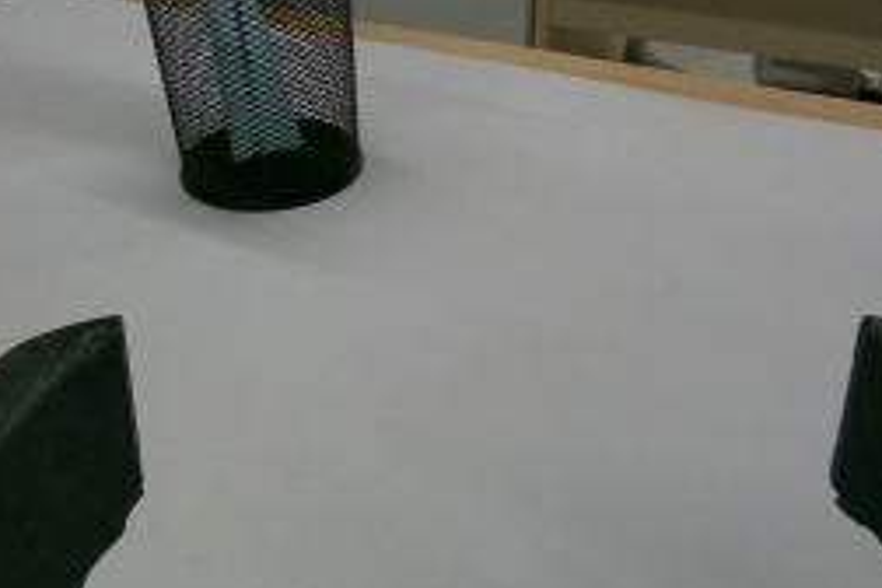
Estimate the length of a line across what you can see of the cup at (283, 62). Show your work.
True size ≈ 7.6 cm
Edges: (162, 66), (354, 60)
Size in the image = √((354 - 162)² + (66 - 60)²) = 192 px
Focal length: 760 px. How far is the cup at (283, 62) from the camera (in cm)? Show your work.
Depth = focal length · true size / size in the image = 760 · 7.6 / 192 = 30.1 cm
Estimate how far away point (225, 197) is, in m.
0.321
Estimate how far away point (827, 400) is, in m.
0.220
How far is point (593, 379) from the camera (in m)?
0.230
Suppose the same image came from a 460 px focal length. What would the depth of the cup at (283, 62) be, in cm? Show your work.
Depth = focal length · true size / size in the image = 460 · 7.6 / 192 = 18.2 cm
